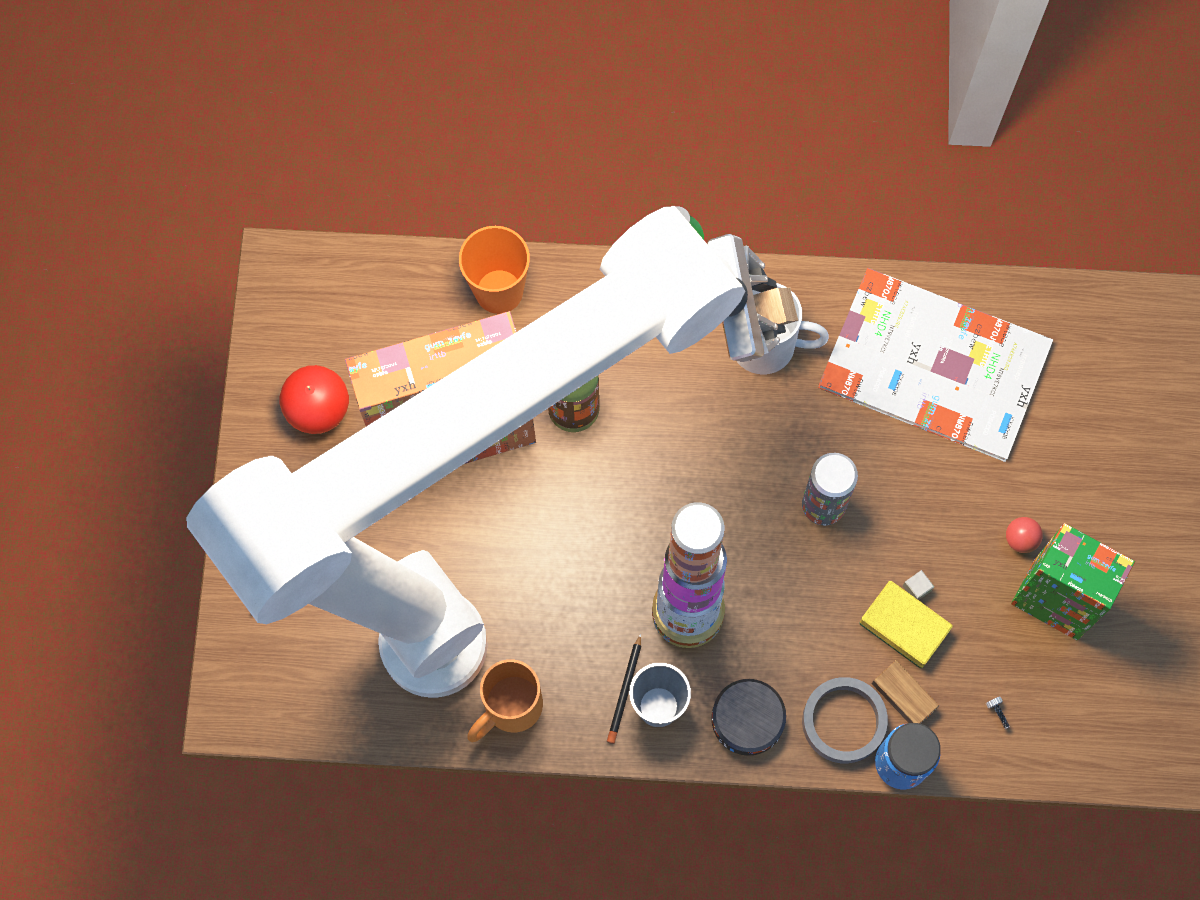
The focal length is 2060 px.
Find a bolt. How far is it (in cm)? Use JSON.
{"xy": [998, 710], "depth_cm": 239.2}
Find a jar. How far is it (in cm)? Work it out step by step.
Pixel: (908, 755)
Opposite edges: (888, 736), (927, 775)
Apparent size = √((927 − 888)² + (775 − 736)²) = 55 px
Actual size ≈ 6.1 cm
Depth = focal length × actual size / apparent size = 2060 × 6.1 / 55 = 228.5 cm
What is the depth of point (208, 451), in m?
3.311
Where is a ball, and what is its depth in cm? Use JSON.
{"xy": [1024, 535], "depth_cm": 242.2}
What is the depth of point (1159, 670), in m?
2.416
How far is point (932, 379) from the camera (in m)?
2.509
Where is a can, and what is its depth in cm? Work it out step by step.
Pixel: (748, 717)
Opposite edges: (748, 679), (748, 755)
Apparent size = 755 − 679 = 76 px
Actual size ≈ 8.7 cm
Depth = focal length × actual size / apparent size = 2060 × 8.7 / 76 = 235.8 cm
